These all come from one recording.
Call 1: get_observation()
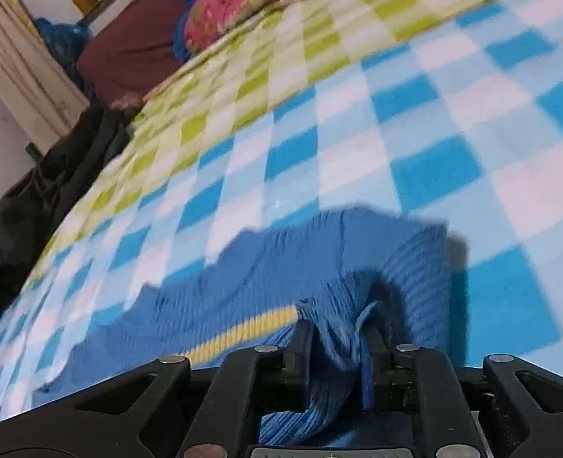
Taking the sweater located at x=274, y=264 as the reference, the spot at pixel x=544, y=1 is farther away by 2 in.
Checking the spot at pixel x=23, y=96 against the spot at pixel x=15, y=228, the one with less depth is the spot at pixel x=15, y=228.
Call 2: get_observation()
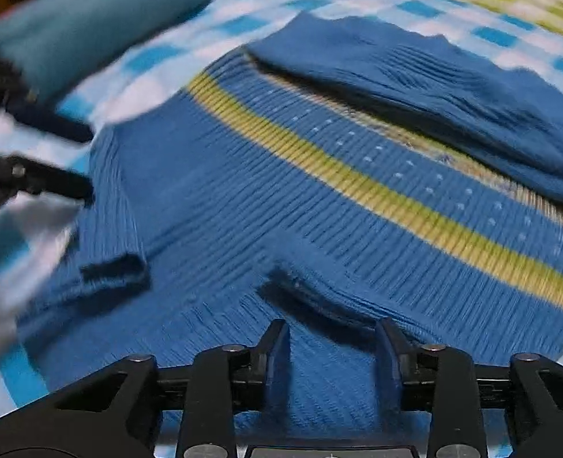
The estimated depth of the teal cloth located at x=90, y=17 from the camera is 15 in.
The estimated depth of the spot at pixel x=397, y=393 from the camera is 4 in.
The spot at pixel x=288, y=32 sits 15 in from the camera.
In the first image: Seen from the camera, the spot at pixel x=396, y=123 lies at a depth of 12 in.
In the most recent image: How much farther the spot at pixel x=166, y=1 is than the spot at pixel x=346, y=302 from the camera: 11 in.
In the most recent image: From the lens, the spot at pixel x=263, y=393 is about 4 in away.
